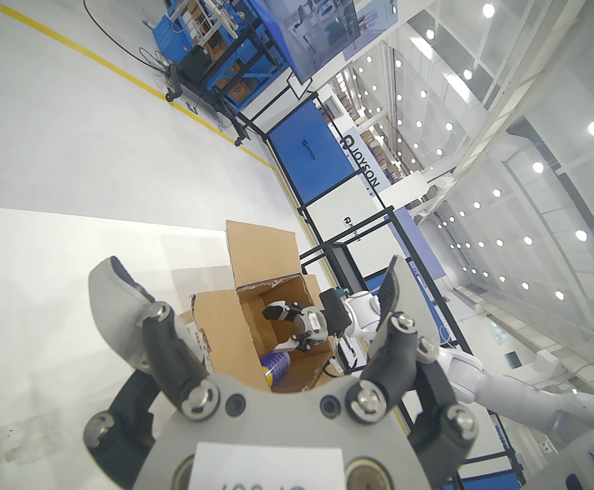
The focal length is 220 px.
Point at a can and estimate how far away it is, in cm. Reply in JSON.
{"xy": [275, 363], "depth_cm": 51.4}
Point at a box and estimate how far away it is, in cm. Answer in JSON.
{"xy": [232, 324], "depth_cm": 32.3}
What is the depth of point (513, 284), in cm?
479.2
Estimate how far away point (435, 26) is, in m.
3.19
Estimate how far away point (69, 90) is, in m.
1.16
